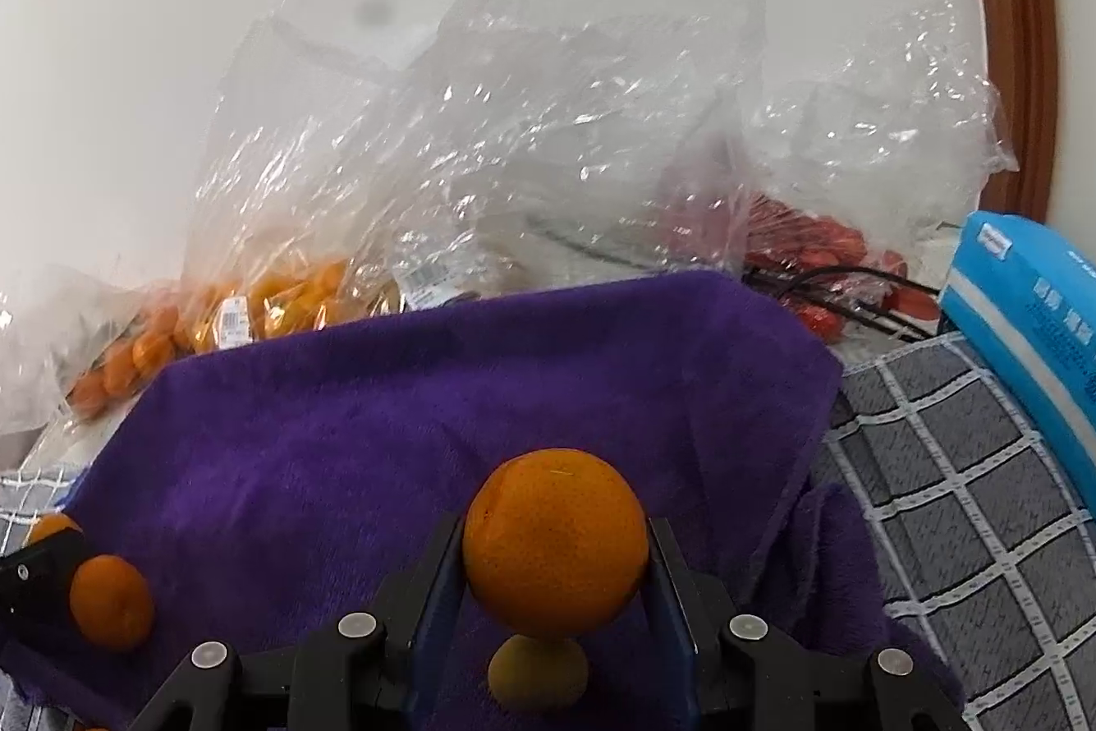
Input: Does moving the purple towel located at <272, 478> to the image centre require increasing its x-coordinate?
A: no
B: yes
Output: B: yes
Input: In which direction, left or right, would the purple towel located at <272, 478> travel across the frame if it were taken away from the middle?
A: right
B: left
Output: B: left
